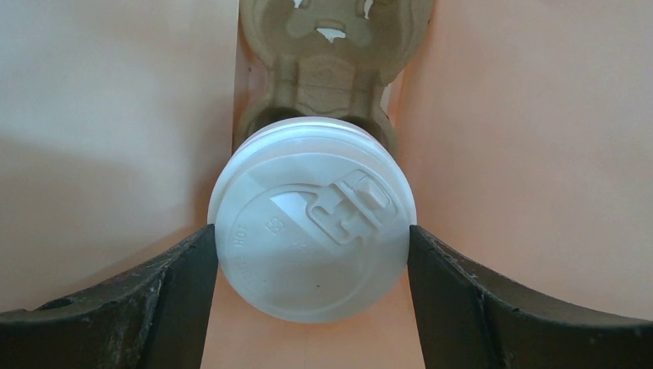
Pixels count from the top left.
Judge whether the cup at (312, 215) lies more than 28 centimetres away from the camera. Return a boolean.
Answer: False
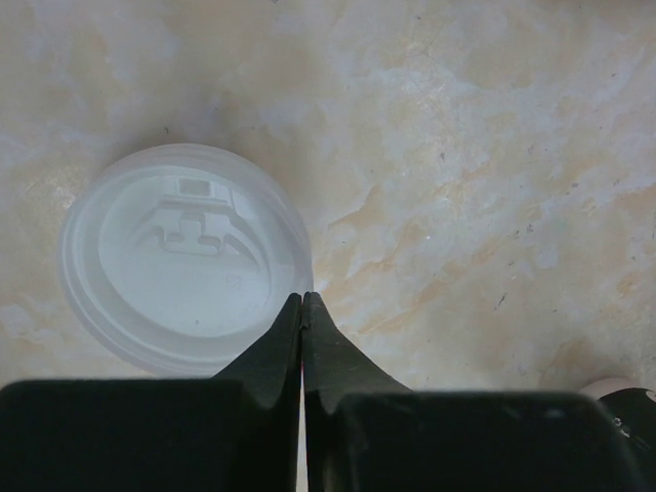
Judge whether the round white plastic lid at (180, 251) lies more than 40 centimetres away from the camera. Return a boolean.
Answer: False
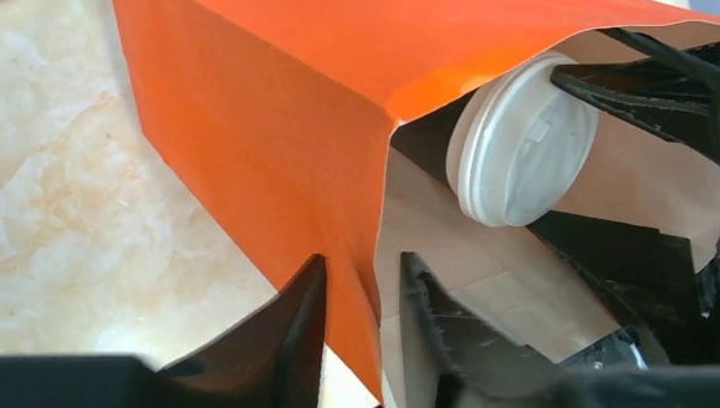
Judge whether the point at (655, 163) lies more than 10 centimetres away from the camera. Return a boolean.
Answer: True
